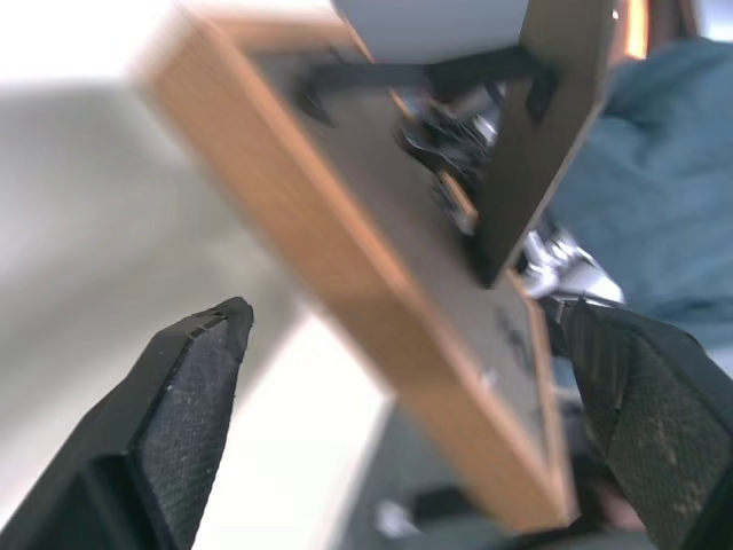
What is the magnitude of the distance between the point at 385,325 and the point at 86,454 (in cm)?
6.8

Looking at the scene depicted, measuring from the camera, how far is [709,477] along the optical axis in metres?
0.059

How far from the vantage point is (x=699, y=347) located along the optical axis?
0.229 ft

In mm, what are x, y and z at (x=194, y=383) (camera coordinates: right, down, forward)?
(-28, 17, 72)

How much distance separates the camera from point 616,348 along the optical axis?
0.079 m

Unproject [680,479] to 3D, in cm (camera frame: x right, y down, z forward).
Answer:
(4.5, 2.9, 6.4)

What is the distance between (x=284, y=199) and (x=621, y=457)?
0.272 ft

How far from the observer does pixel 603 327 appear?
0.084 metres

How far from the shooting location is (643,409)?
0.071 metres

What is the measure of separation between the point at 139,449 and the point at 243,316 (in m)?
0.043

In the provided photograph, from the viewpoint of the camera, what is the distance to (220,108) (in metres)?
0.095

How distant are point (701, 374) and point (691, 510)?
1.9cm

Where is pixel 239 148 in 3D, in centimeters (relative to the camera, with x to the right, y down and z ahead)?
(-2.7, -2.8, 9.8)

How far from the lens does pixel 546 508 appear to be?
5.11 inches

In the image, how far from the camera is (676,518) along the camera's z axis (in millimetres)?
66

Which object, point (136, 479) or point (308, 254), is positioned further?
point (308, 254)

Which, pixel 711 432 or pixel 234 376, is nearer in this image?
pixel 711 432

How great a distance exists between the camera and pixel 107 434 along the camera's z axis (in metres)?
0.059

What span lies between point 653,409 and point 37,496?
3.42 inches
